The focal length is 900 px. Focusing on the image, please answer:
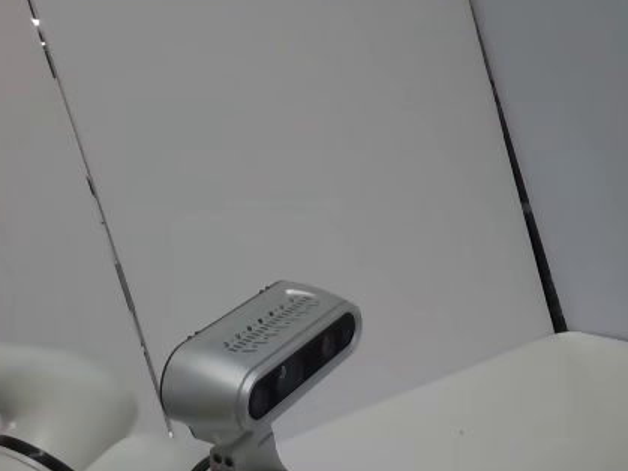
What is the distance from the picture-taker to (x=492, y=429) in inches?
28.79

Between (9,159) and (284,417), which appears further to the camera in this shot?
(284,417)

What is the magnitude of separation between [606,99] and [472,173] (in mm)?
175

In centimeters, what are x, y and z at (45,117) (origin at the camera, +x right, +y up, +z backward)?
(-22.7, 10.0, -77.4)

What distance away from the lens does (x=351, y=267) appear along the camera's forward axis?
0.869m

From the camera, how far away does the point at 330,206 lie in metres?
0.858

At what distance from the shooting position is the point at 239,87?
824 mm

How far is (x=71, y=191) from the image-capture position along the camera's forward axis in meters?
0.785

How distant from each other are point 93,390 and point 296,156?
1.411 feet

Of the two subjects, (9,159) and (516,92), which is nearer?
(9,159)

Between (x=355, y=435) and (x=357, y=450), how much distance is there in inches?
1.43

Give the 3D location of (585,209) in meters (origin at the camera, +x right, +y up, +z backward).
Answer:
(0.252, 0.024, -0.841)

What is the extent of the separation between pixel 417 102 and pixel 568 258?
21.4cm

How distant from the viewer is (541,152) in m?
0.873

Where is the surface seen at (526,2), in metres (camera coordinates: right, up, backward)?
(0.191, 0.210, -0.815)

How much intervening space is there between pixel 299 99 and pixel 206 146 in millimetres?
98

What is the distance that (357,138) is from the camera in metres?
0.863

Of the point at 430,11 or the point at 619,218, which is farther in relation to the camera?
the point at 430,11

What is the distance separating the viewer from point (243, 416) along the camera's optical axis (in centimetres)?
33.3

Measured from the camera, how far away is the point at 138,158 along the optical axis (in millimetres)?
800

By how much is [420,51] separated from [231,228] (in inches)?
9.95
